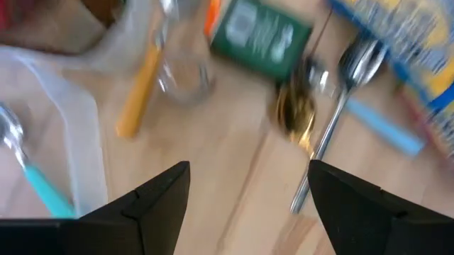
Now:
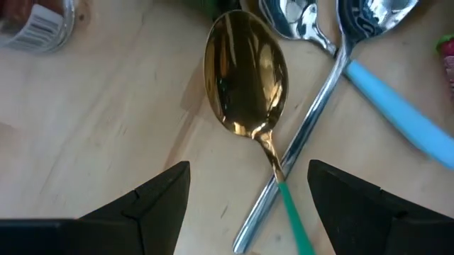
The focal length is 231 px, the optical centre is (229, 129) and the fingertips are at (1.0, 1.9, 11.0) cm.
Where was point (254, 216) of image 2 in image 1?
[300, 192]
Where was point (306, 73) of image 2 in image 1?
[323, 110]
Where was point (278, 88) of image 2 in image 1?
[312, 113]
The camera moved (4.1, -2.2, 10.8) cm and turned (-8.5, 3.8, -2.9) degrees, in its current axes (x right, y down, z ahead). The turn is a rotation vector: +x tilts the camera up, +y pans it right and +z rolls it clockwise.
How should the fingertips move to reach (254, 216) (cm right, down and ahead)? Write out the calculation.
In image 1: (300, 192)
Lens distortion: small
With the camera's turn undone = (300, 192) rotated by (8.5, -3.8, 2.9) degrees = (279, 159)
Shift in y = 159 - 216 = -57 px
Pixels from centre = 159 - 129 = 30 px
Depth = (focal length × move down - pixels from centre × move ahead) / shift = (231 × (-2.2) - 30 × 10.8) / (-57) = (-508.2 - 324) / (-57) = -832.2 / (-57) = 14.6 cm
Right of the camera = (x - centre x) × depth / focal length = (254 - 229) × 14.6 / 231 = 1.6 cm
Down from the camera = (y - centre y) × depth / focal length = (216 - 129) × 14.6 / 231 = 5.5 cm
Offset = (right, down, depth) - fingertips = (1.6, 5.5, 14.6) - (1.0, 1.9, 11.0) = (0.6, 3.6, 3.6) cm
Between the fingers? no
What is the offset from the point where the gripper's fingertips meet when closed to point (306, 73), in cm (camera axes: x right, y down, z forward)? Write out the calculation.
In image 1: (323, 110)
Lens distortion: small
With the camera's turn undone = (323, 110) rotated by (8.5, -3.8, 2.9) degrees = (309, 80)
Shift in y = 80 - 73 = 7 px, too small to triangulate
Depth ≈ 12.9 cm
Right of the camera = (x - centre x) × depth / focal length = (306 - 229) × 12.9 / 231 = 4.3 cm
Down from the camera = (y - centre y) × depth / focal length = (73 - 129) × 12.9 / 231 = -3.1 cm
Offset = (right, down, depth) - fingertips = (4.3, -3.1, 12.9) - (1.0, 1.9, 11.0) = (3.3, -5.0, 1.9) cm
Between the fingers? no
